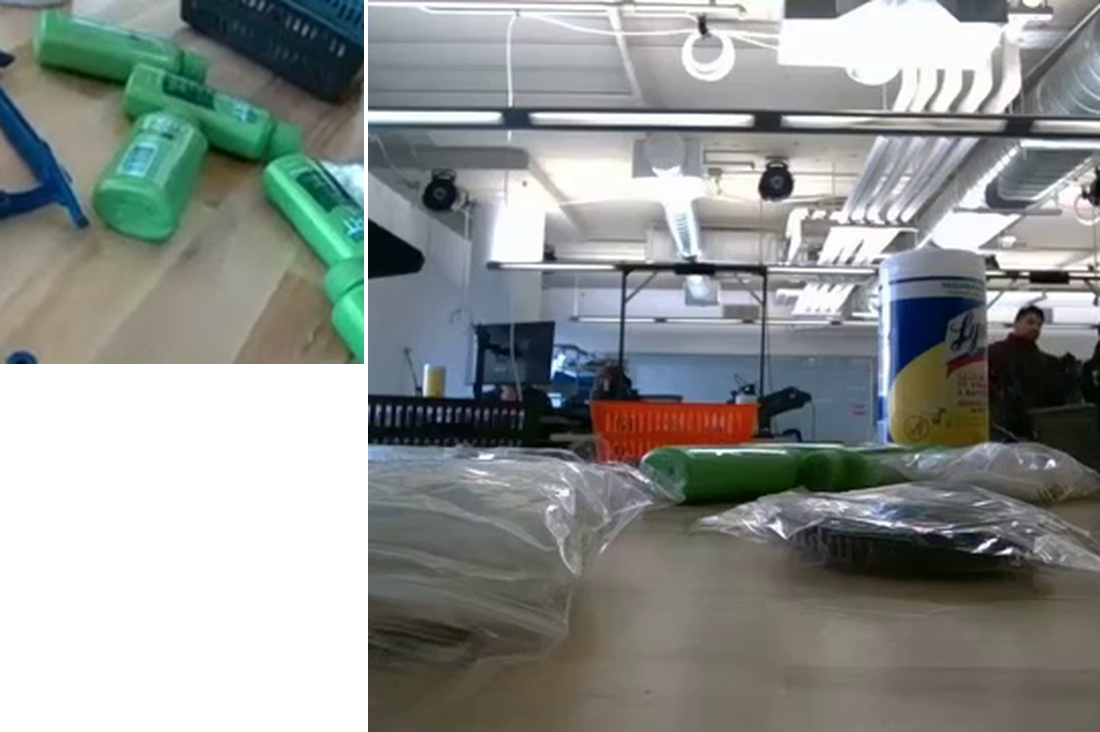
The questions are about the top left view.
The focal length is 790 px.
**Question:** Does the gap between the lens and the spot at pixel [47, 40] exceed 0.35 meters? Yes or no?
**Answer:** yes

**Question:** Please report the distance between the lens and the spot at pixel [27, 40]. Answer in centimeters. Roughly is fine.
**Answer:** 49 centimeters or so.

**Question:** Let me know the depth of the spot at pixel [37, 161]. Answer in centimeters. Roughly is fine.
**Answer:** That's 37 centimeters.

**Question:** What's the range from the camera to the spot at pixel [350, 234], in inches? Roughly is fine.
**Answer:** Looks like 15 inches.

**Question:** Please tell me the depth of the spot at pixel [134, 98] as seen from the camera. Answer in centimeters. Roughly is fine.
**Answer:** 43 centimeters or so.

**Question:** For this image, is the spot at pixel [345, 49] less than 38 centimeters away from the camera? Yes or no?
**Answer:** no

